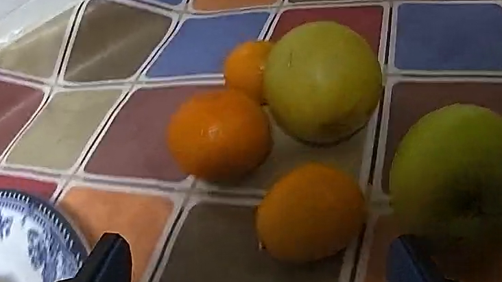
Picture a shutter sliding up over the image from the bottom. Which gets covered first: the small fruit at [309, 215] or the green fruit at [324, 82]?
The small fruit
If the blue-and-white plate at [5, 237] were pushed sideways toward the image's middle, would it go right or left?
Right
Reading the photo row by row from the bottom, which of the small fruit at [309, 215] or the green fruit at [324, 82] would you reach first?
The small fruit
